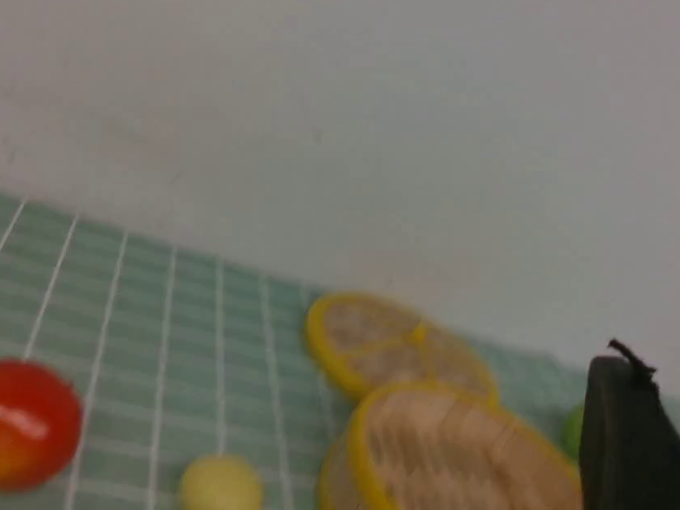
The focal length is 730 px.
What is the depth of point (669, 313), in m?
0.96
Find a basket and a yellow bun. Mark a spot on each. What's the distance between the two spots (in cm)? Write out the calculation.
Basket: at (434, 451), depth ≈ 64.5 cm
Yellow bun: at (224, 472), depth ≈ 49.2 cm
Difference across the image ≈ 14.7 cm
Depth difference = 64.5 − 49.2 = 15.3 cm
Distance = √(difference across the image² + depth difference²) = √(14.7² + 15.3²) = 21.2 cm
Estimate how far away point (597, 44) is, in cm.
77.3
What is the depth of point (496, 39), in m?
0.75
